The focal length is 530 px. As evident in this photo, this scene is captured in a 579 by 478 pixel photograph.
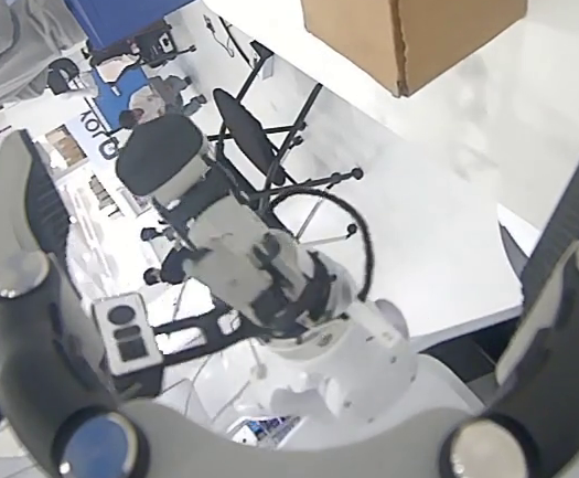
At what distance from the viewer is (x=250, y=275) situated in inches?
12.78

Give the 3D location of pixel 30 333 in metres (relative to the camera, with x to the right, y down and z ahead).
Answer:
(-0.036, 0.013, 0.079)

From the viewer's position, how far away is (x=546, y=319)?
0.071 m

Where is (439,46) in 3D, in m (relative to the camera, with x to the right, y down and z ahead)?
(0.069, -0.082, 0.218)

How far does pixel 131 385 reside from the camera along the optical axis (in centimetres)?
33.7

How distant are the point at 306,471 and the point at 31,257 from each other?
5.4 cm

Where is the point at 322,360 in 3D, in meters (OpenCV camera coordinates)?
(0.027, 0.079, 0.389)

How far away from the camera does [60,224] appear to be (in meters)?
0.107

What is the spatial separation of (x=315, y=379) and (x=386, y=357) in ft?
0.175

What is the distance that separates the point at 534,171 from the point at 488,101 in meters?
0.050

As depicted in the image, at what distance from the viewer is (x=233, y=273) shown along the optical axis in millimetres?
323

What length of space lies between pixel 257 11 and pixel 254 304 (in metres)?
0.334

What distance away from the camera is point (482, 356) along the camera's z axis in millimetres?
717

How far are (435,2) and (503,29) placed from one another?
0.054m

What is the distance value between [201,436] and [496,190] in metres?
0.339

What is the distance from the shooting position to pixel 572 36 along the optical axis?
0.226 metres

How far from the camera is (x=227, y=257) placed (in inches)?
12.73

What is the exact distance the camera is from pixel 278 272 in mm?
331
